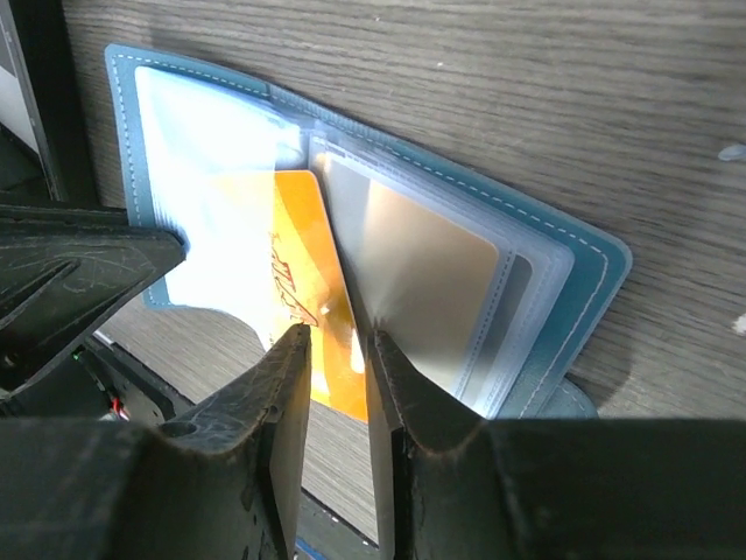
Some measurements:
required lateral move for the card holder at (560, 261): Right.
